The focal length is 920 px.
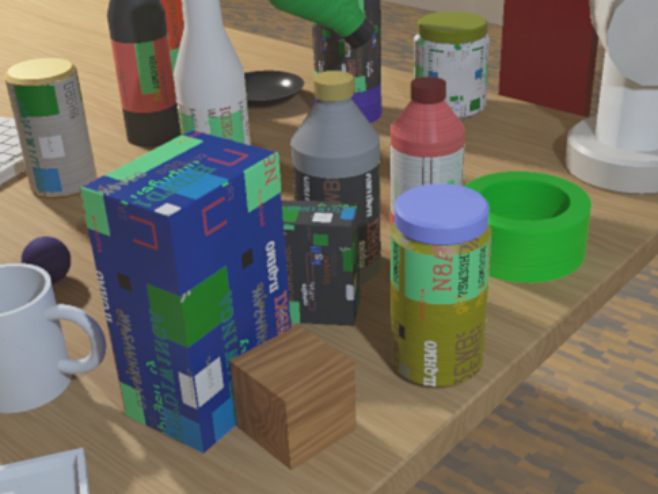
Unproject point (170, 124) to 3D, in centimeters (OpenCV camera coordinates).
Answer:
(-17.2, -13.3, 100.6)

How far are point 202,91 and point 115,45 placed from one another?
22.8 cm

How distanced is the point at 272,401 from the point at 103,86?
0.737 m

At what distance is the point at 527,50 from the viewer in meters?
2.565

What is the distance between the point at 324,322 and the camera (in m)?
0.702

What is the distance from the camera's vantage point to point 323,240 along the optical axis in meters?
0.665

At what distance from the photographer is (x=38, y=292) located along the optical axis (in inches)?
25.60

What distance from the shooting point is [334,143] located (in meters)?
0.691

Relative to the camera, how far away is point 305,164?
703 mm

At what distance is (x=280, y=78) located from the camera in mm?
1144

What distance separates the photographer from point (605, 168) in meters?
0.865

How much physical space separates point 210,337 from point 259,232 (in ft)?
0.233

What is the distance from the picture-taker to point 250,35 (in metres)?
1.339

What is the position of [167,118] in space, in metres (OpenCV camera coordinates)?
(-0.174, -0.138, 1.001)

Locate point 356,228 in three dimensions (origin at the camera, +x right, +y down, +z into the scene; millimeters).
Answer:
(20, -14, 685)
